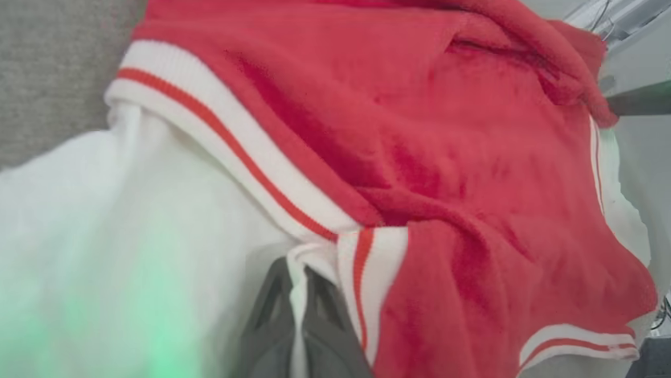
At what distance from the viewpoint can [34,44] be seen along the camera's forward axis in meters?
0.099

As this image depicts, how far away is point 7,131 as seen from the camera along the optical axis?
0.285 feet

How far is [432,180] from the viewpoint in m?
0.154

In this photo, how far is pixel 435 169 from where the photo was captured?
15.7 cm

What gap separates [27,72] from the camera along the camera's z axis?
9.5 centimetres

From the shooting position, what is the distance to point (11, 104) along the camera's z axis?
90mm

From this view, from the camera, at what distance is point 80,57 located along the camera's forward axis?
0.342ft

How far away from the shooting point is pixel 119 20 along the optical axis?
116mm
